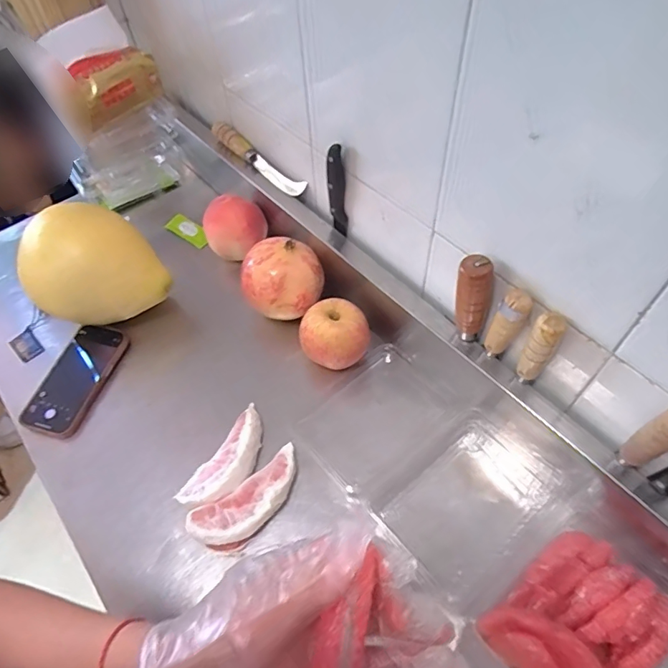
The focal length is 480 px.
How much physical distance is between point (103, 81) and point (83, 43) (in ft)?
0.353

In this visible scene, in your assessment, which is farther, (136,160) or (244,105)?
(136,160)

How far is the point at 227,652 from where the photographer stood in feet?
0.735

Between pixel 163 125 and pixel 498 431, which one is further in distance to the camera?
pixel 163 125

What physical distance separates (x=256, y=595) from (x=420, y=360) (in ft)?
1.373

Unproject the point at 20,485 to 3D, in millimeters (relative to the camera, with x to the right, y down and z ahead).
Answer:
(-882, 426, 1344)

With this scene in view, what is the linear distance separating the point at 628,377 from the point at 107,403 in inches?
22.47

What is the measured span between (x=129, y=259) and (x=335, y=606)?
0.478 meters

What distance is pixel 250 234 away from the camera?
2.187 ft

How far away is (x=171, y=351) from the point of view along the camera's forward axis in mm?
652

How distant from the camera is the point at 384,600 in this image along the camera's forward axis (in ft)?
0.850

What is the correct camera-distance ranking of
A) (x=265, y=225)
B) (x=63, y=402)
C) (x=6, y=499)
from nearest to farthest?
(x=63, y=402), (x=265, y=225), (x=6, y=499)

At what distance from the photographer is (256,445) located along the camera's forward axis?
53.3cm

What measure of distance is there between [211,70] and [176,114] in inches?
3.53

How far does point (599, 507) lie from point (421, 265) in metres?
0.300

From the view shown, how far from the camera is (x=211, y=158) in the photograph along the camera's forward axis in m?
0.839

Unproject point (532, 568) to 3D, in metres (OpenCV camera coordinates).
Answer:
(0.183, 0.216, 0.441)

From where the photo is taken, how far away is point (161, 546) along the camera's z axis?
0.494m

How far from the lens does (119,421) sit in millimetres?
587

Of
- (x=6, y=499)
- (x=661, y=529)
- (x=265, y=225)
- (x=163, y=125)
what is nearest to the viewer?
(x=661, y=529)

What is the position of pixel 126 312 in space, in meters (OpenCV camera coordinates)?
(-0.272, -0.028, 0.628)

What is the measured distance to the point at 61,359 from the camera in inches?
24.88

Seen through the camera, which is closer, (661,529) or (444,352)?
(661,529)
